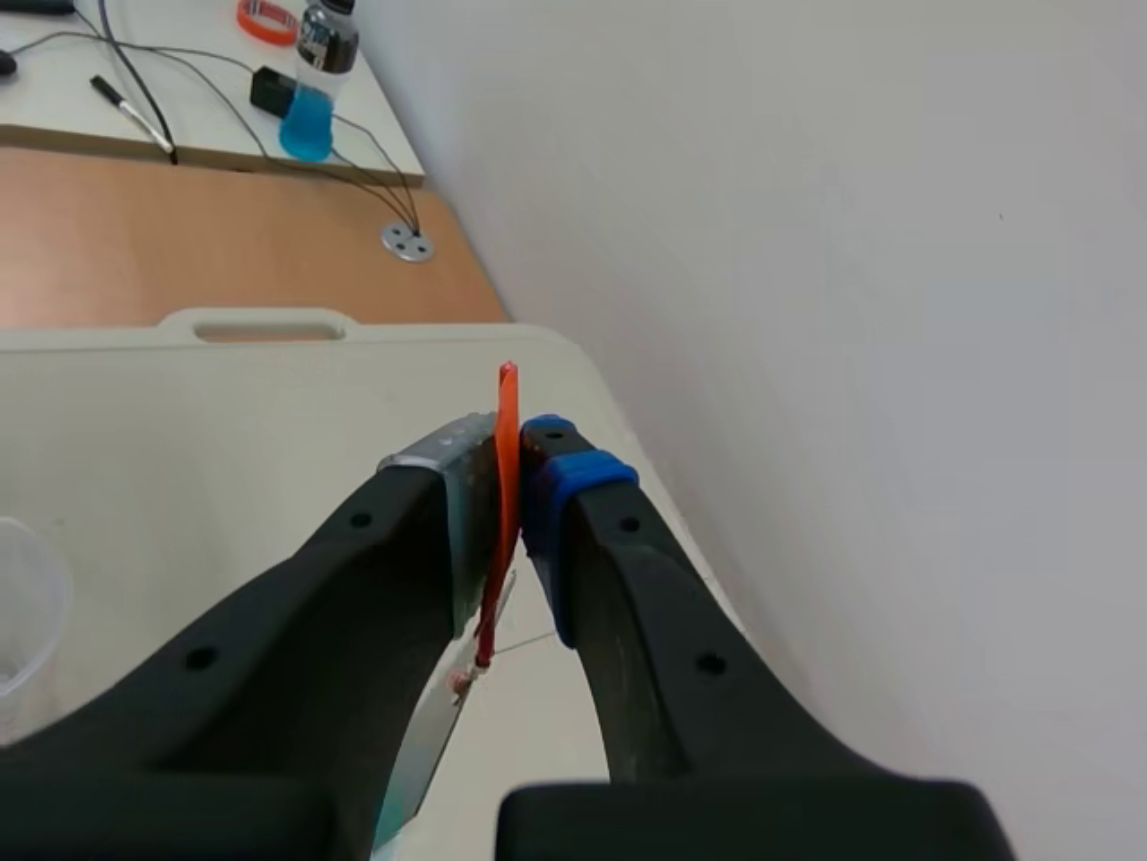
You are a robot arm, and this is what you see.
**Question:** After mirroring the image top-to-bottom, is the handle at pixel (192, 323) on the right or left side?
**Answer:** left

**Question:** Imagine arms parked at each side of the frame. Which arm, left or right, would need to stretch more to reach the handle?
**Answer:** right

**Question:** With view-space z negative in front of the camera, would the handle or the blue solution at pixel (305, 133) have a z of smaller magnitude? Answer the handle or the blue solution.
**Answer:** the handle

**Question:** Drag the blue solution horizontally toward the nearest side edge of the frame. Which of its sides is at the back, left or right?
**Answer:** right

